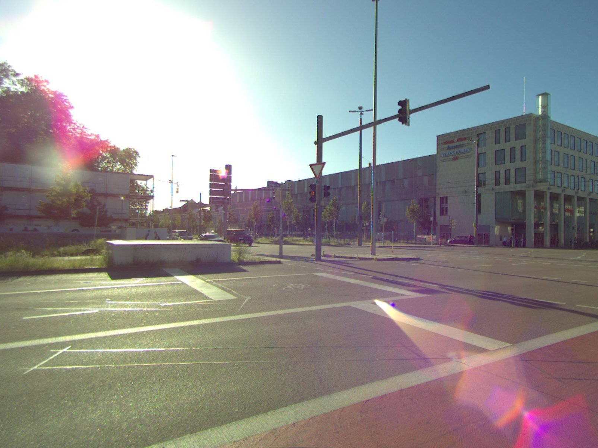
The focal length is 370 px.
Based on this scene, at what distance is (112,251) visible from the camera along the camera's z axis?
11.6 meters

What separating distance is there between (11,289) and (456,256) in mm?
18665

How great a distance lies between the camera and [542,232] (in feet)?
205

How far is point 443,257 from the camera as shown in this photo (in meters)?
18.4

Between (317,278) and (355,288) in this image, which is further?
(317,278)

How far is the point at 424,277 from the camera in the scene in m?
10.5

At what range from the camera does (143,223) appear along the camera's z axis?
163 ft

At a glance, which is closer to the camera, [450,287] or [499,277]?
[450,287]

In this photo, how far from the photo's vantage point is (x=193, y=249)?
13010mm

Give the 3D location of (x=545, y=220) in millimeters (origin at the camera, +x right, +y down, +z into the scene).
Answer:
(42219, -567, 62756)

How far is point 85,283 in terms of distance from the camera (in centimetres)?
859

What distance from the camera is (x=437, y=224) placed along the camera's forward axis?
73342mm

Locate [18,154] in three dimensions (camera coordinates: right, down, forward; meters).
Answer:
(-34.96, -8.31, 46.14)

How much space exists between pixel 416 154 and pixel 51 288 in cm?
7785

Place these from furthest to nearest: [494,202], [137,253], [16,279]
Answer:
[494,202]
[137,253]
[16,279]

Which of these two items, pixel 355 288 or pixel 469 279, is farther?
pixel 469 279

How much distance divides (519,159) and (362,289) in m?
64.4

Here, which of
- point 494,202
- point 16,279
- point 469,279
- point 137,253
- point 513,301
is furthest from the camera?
point 494,202

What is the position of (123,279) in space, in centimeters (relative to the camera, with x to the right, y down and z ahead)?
(-439, 134, 921)

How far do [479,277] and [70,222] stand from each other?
148ft

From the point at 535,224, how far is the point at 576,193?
8846mm

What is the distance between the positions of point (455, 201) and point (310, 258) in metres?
62.2

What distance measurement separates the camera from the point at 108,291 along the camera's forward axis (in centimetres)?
766
